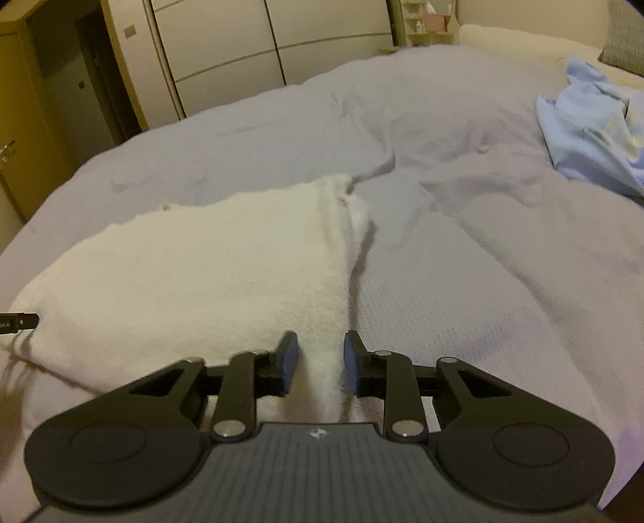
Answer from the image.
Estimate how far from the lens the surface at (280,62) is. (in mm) 1954 mm
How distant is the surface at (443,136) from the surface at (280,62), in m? 2.043 m
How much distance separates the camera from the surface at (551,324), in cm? 20.3 cm
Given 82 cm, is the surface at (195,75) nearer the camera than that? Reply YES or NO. NO
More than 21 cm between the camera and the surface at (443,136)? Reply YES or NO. YES
